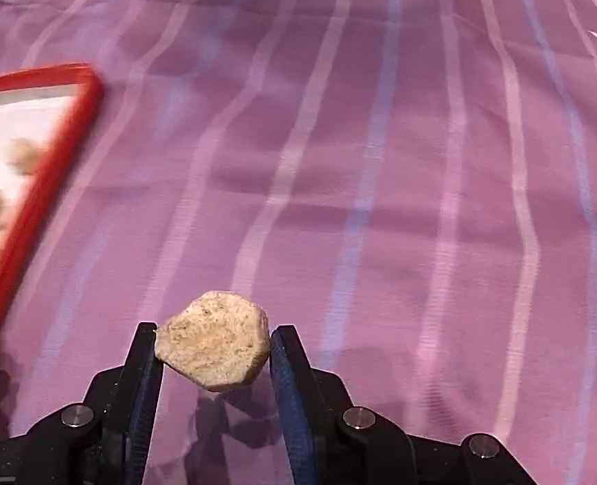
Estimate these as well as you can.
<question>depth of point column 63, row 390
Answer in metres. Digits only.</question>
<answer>0.174</answer>
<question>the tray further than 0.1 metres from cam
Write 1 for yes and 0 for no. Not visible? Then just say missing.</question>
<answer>1</answer>
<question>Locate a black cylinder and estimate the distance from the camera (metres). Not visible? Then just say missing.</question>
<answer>missing</answer>
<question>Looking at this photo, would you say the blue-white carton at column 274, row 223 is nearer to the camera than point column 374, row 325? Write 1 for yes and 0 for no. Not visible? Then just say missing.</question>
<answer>missing</answer>
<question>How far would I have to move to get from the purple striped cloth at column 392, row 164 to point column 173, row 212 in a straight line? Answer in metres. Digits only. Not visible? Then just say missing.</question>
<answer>0.116</answer>
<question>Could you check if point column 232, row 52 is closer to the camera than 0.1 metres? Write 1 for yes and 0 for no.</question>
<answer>0</answer>
